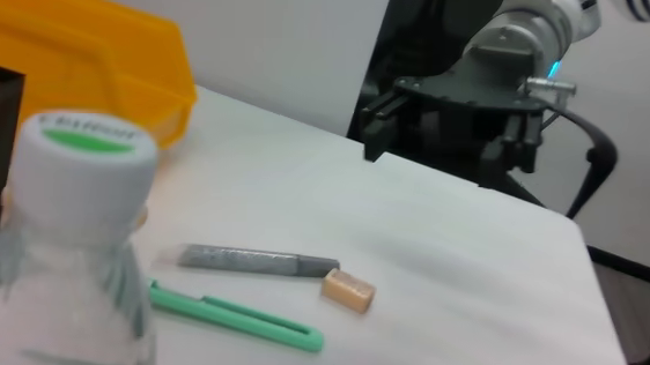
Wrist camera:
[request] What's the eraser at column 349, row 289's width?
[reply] Just about 1.9 cm.
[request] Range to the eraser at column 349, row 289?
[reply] Somewhere near 46.6 cm.
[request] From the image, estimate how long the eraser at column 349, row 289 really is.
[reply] It's about 3.3 cm long.
